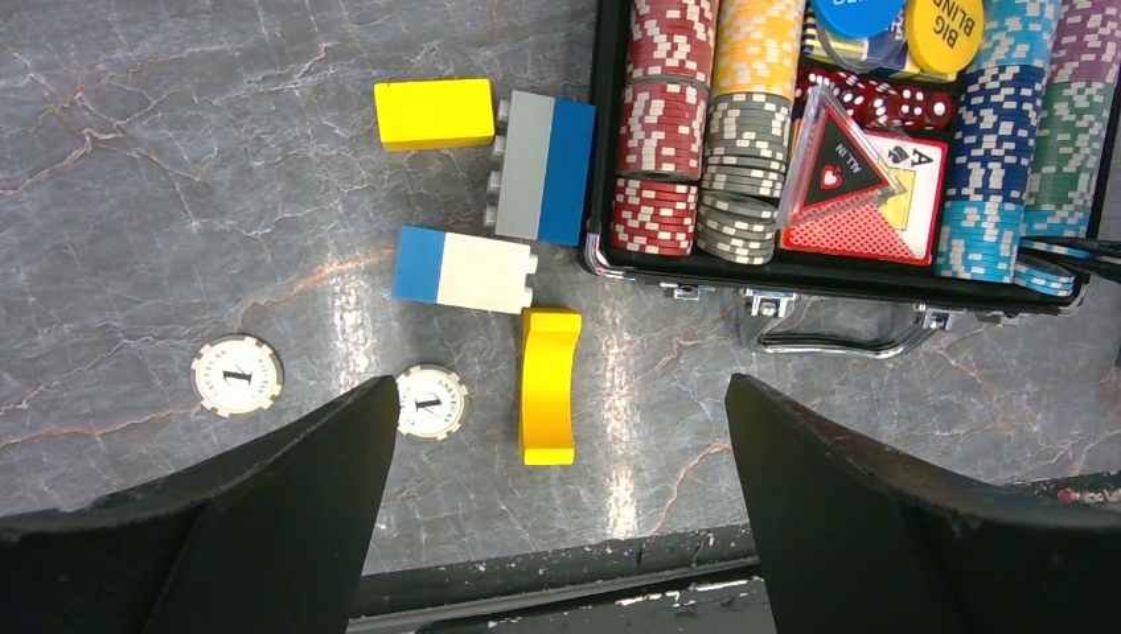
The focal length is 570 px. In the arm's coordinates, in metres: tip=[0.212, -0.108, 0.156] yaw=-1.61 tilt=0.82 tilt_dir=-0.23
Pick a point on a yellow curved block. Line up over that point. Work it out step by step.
Yellow curved block: pixel (550, 324)
Where the gripper would land: (506, 333)
Error right in the picture: about 0.019 m
Error up in the picture: about 0.007 m
Picture right, in the arm's axes = (cos(yaw), sin(yaw)) = (cos(-1.61), sin(-1.61)) = (-0.039, -0.999)
Picture up, in the arm's axes = (-sin(yaw), cos(yaw)) = (0.999, -0.039)
Move = error right * picture right + error up * picture up = 0.019 * (-0.039, -0.999) + 0.007 * (0.999, -0.039) = (0.006, -0.019) m
Goal = tip + move = (0.212, -0.108) + (0.006, -0.019) = (0.218, -0.127) m
Distance to move = sqrt(0.006^2 + (-0.019)^2) = 0.01992 m
Lined up before moving (within 0.02 m)? 0.01992 < 0.02, so yes
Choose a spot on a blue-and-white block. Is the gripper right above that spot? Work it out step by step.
Blue-and-white block: pixel (460, 270)
Where the gripper would land: (506, 333)
Error right in the picture: about -0.023 m
Error up in the picture: about 0.032 m
Picture right, in the arm's axes = (cos(yaw), sin(yaw)) = (cos(-1.61), sin(-1.61)) = (-0.039, -0.999)
Picture up, in the arm's axes = (-sin(yaw), cos(yaw)) = (0.999, -0.039)
Move = error right * picture right + error up * picture up = -0.023 * (-0.039, -0.999) + 0.032 * (0.999, -0.039) = (0.033, 0.022) m
Goal = tip + move = (0.212, -0.108) + (0.033, 0.022) = (0.245, -0.086) m
Distance to move = sqrt(0.033^2 + 0.022^2) = 0.040 m
Lined up (within 0.02 m)? 0.040 >= 0.02, so no
